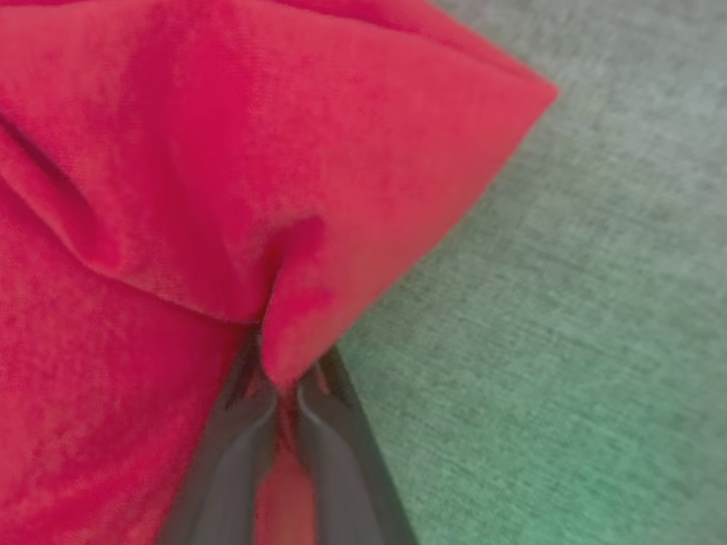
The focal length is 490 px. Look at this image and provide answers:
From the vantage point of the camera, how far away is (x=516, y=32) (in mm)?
76

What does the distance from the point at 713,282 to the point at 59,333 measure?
4.34 inches

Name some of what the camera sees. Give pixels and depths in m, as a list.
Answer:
- garment [40,190]: 0.076 m

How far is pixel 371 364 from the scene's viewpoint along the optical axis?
0.089 meters

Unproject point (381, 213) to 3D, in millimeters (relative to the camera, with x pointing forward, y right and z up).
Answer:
(72, 3, 9)

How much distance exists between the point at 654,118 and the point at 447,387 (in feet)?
0.173

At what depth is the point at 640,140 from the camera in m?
0.079

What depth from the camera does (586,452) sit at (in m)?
0.090

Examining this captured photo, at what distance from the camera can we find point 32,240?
81mm

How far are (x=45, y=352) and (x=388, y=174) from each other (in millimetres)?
71

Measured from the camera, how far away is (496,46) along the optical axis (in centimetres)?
7.7

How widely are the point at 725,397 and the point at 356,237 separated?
0.212 feet

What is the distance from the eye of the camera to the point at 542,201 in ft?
0.267

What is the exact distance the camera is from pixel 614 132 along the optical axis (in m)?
0.079

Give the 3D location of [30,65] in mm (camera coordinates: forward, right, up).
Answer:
(69, -54, 34)
